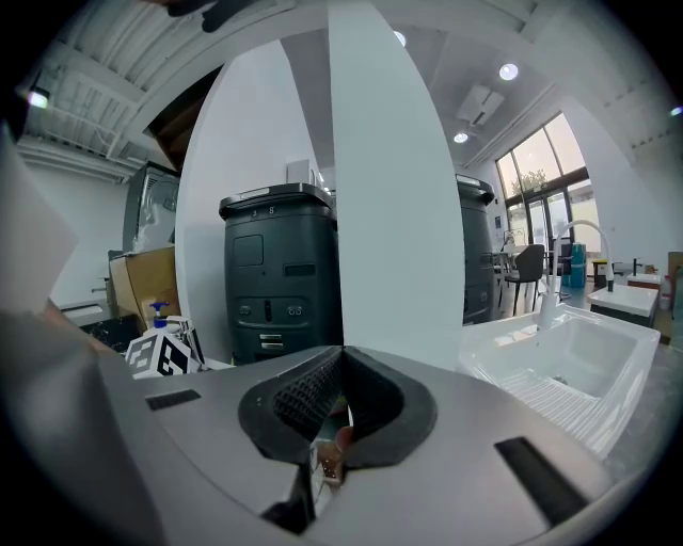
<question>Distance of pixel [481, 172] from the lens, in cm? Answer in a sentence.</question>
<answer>It's 372.1 cm away.</answer>
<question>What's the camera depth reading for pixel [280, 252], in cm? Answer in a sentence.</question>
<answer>The depth is 59.9 cm.</answer>
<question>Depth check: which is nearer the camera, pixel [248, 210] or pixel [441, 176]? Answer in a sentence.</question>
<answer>Pretty sure it's pixel [441, 176].</answer>
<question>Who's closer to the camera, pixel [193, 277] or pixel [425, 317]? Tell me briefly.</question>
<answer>Looks like pixel [425, 317].</answer>
